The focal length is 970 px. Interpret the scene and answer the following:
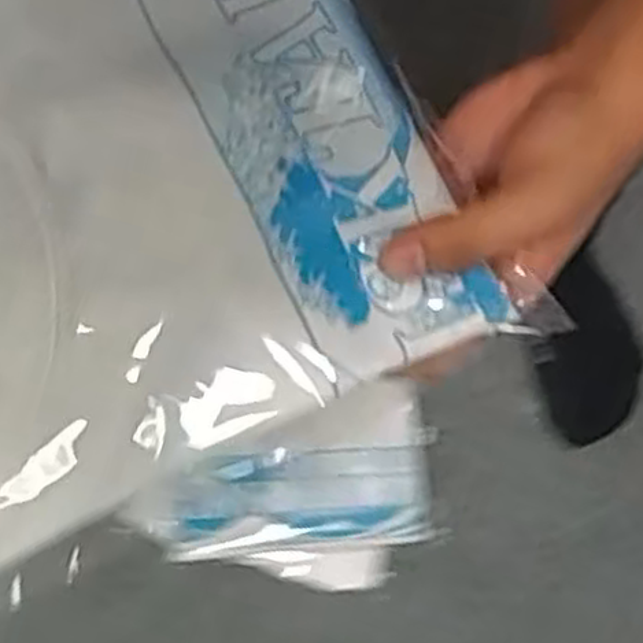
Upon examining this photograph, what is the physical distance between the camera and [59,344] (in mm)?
346

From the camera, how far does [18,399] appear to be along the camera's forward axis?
338mm

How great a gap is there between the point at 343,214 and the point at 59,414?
0.130 metres

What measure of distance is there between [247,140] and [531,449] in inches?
26.07

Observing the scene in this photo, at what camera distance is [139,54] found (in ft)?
1.262

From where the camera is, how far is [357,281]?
36.6 centimetres

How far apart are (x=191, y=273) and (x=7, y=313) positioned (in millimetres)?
68

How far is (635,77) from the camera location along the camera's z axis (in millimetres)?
370

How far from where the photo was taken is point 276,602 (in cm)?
87.6

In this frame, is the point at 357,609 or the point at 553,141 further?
the point at 357,609

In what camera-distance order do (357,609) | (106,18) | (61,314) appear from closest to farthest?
(61,314), (106,18), (357,609)

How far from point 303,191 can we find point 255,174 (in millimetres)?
19

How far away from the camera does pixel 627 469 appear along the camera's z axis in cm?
95.4

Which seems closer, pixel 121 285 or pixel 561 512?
pixel 121 285

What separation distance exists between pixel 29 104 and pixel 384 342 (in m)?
0.164

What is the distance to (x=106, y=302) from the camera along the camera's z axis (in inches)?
13.88

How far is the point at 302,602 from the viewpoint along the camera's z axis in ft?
2.886

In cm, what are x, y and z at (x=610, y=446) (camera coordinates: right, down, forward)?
(28.0, 12.2, 96.3)

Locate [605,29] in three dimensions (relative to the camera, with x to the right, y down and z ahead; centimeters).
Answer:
(11.0, -11.4, 38.8)

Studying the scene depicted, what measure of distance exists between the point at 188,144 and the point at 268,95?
36 mm

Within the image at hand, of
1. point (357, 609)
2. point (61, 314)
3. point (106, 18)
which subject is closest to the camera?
point (61, 314)

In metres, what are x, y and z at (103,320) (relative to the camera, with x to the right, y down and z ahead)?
(-0.080, -0.001, 0.351)

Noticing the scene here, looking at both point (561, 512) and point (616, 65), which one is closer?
point (616, 65)
